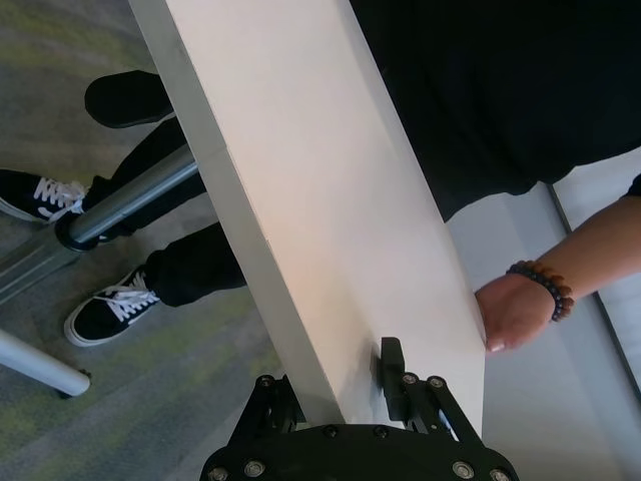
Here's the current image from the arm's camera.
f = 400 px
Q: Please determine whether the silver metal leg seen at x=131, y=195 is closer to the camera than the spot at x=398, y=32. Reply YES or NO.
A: YES.
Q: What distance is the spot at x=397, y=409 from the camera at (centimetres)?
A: 14.8 centimetres.
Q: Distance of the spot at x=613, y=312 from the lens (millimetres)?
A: 1174 millimetres.
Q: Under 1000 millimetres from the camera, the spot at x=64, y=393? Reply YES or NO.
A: YES.
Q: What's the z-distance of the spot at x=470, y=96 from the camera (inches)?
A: 19.0 inches.
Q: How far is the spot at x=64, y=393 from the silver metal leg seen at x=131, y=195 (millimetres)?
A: 602 millimetres.
